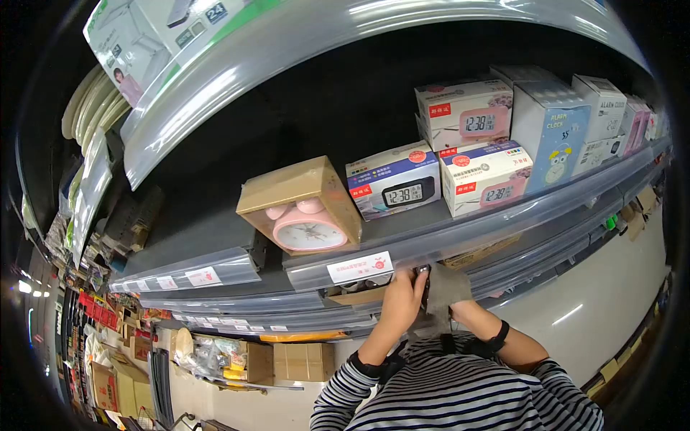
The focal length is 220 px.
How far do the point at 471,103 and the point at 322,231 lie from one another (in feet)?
0.857

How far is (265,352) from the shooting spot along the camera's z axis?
1.310 metres

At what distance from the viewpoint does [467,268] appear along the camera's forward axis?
49.4cm

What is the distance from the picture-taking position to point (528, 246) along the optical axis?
0.454 meters

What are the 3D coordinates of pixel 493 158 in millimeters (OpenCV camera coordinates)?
(189, -71, 223)

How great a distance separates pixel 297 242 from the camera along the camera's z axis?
0.329 metres

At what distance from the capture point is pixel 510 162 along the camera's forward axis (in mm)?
211

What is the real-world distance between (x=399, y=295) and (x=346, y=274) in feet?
0.348

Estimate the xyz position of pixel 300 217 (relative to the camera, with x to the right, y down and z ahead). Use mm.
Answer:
(-55, 2, 278)

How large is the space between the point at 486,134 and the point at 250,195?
32.0 centimetres

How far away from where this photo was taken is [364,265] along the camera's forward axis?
32.2cm

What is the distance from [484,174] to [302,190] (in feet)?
0.698

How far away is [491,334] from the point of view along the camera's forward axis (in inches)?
11.41

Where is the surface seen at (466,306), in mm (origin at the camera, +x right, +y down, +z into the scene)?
(213, 159, 315)

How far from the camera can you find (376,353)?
0.327 m

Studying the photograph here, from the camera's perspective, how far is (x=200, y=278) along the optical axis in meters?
0.337

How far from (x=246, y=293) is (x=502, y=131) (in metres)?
0.662
